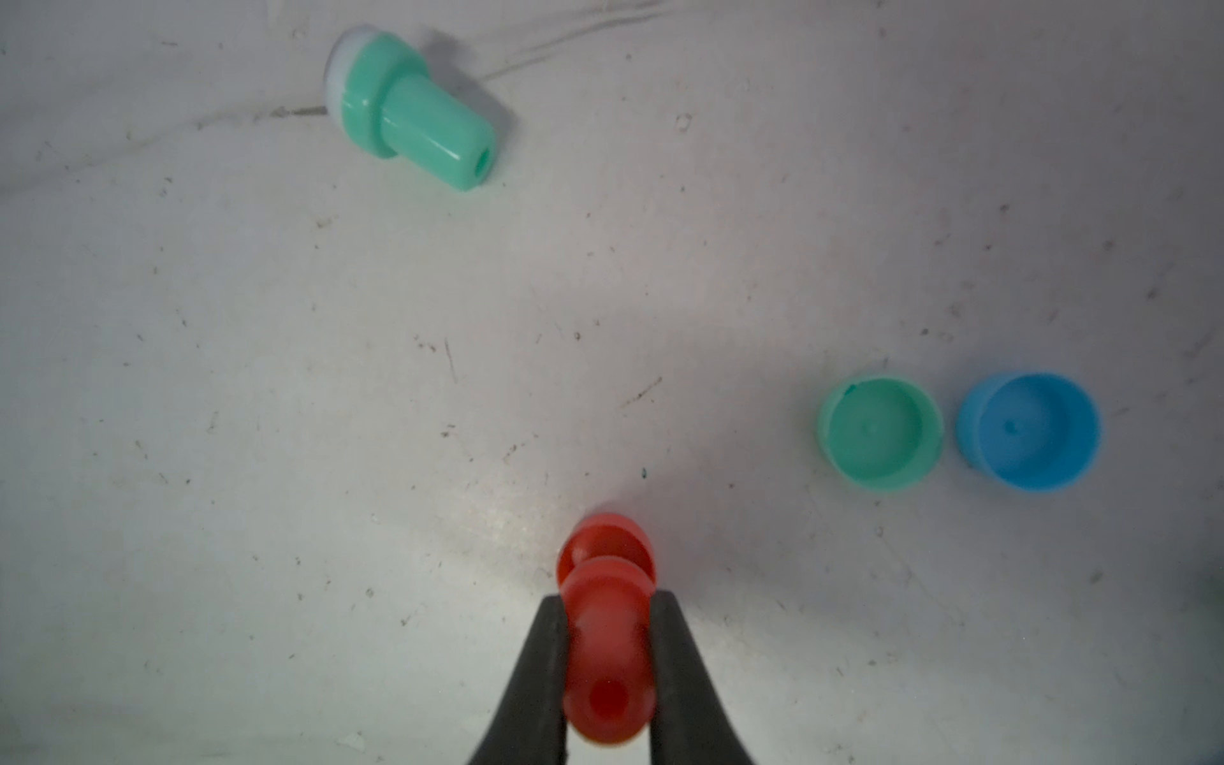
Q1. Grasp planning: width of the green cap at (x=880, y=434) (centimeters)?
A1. 2.9 centimetres

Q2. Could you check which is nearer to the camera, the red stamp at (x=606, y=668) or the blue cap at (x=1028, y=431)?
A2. the red stamp

